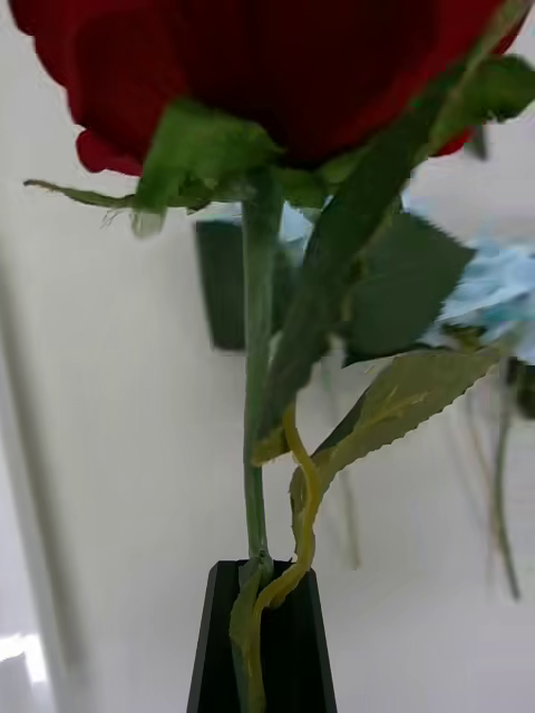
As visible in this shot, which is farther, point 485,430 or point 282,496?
point 485,430

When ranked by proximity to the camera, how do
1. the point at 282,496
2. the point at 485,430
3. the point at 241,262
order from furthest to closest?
the point at 485,430
the point at 282,496
the point at 241,262

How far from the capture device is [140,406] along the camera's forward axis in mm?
311

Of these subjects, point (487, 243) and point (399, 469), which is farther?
point (399, 469)

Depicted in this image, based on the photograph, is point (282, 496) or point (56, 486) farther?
point (282, 496)

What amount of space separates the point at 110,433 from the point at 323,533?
0.182 meters

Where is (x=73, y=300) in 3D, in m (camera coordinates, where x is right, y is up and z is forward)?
(-0.132, 0.039, 0.299)

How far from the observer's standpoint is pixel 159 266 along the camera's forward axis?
1.030 feet

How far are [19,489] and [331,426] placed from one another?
0.228 meters

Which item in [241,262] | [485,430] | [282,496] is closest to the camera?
[241,262]

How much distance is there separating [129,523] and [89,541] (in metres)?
0.029

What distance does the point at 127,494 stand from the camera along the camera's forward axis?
0.309 m

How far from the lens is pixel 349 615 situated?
1.163 feet

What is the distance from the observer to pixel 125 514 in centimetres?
30.9

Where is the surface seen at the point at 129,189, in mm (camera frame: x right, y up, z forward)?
(-96, 119, 309)

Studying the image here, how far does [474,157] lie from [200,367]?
0.303 metres

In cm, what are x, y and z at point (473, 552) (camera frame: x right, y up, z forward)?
(18.5, -17.4, 38.6)

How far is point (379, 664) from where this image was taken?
1.188 ft

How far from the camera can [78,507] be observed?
30.1cm

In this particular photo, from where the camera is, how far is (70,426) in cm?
29.9

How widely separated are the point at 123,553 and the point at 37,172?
27.1cm

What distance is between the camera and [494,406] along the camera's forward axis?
0.390 m

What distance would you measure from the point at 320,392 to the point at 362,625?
0.198 metres
